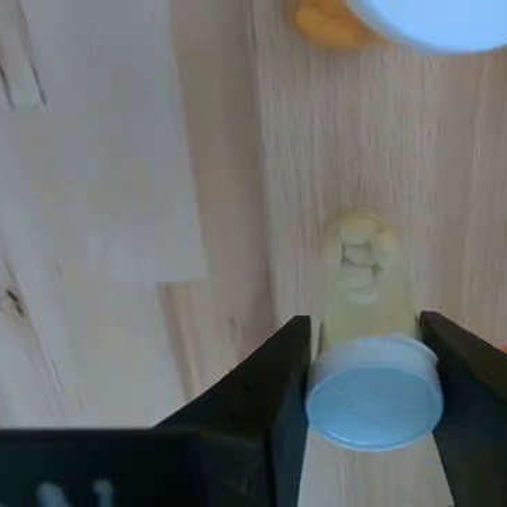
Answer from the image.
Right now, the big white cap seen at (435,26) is 69 mm from the gripper tips.
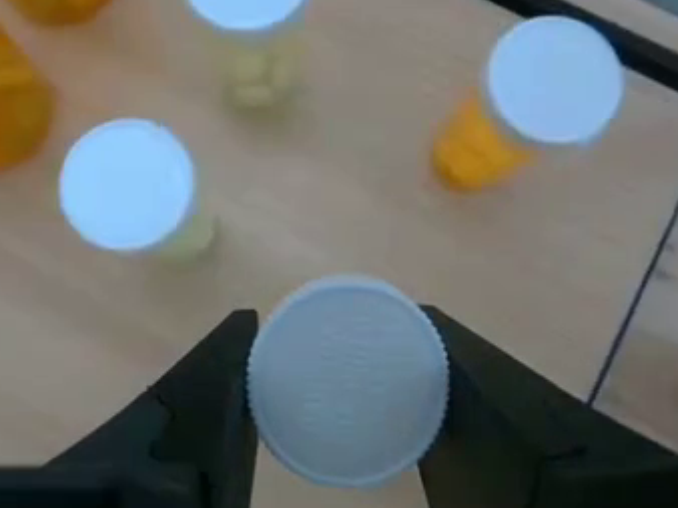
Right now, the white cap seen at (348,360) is 23 mm from the gripper tips.
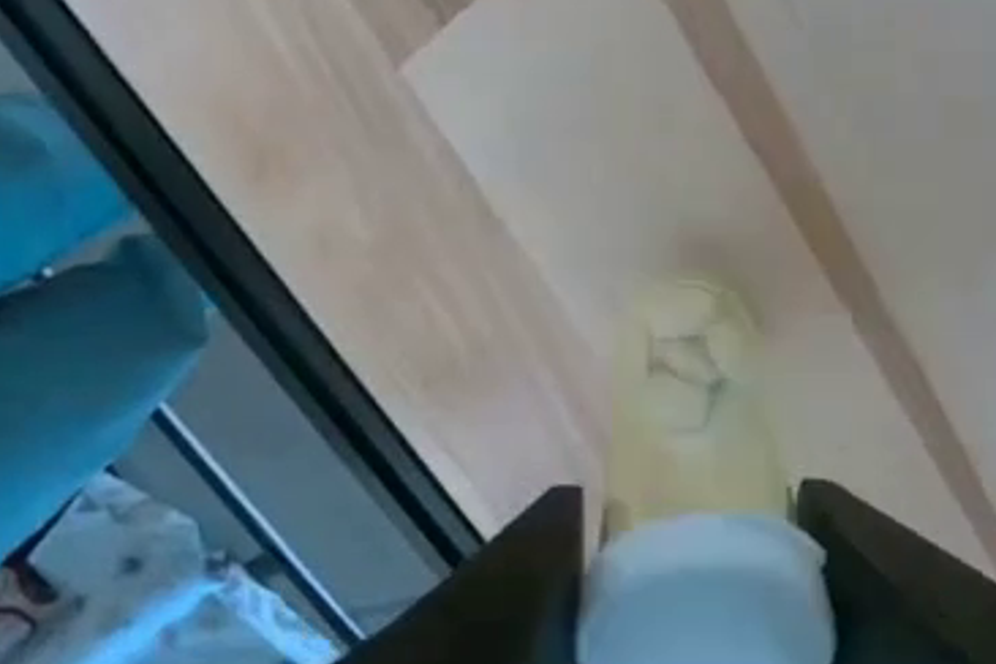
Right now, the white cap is 23 mm from the gripper tips.
